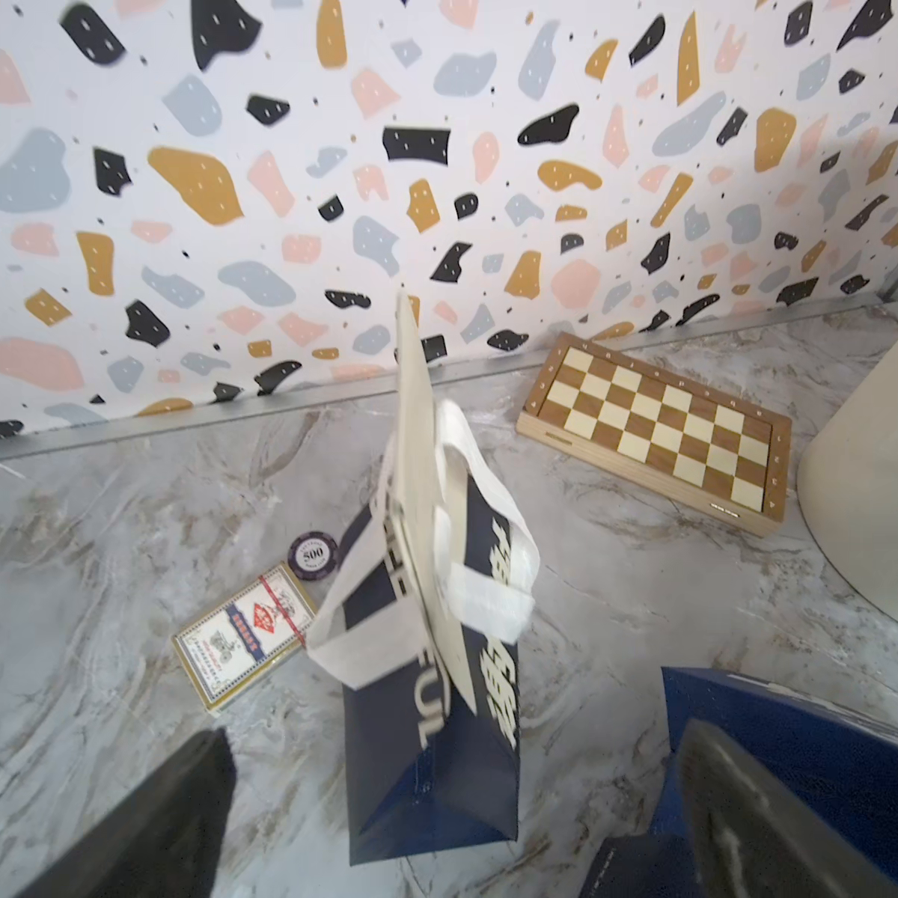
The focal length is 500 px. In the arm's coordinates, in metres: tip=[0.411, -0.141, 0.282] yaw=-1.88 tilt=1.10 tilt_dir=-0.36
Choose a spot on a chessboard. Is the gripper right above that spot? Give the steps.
Chessboard: pixel (673, 435)
Going straight down, the gripper lands at: (419, 829)
Offset right in the picture ~ 0.217 m
Offset up in the picture ~ 0.273 m
Picture right, in the arm's axes = (cos(yaw), sin(yaw)) = (cos(-1.88), sin(-1.88)) = (-0.304, -0.953)
Picture up, in the arm's axes = (-sin(yaw), cos(yaw)) = (0.953, -0.304)
Move = offset right * picture right + offset up * picture up = 0.217 * (-0.304, -0.953) + 0.273 * (0.953, -0.304) = (0.194, -0.290) m
New position = tip + move = (0.411, -0.141) + (0.194, -0.290) = (0.605, -0.431) m
Distance to move = sqrt(0.194**2 + (-0.290)**2) = 0.349 m
Lined up (within 0.02 m)? 0.349 >= 0.02, so no
